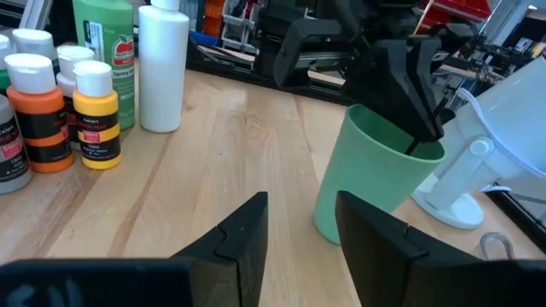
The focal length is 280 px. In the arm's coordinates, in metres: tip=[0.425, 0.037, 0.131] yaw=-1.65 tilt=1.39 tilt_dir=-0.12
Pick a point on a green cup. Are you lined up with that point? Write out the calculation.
Green cup: pixel (372, 170)
Going straight down, the gripper lands: below the image
Error right in the image ≈ 0.072 m
Error up in the image ≈ 0.088 m
Image right, in the arm's axes = (cos(yaw), sin(yaw)) = (cos(-1.65), sin(-1.65)) = (-0.079, -0.997)
Image up, in the arm's axes = (-sin(yaw), cos(yaw)) = (0.997, -0.079)
Move = error right × image right + error up × image up = 0.072 × (-0.079, -0.997) + 0.088 × (0.997, -0.079) = (0.082, -0.079) m
Target = tip + move = (0.425, 0.037) + (0.082, -0.079) = (0.507, -0.042) m
Distance to move = √(0.082² + (-0.079)²) = 0.114 m
Lined up (within 0.02 m)? 0.114 ≥ 0.02, so no
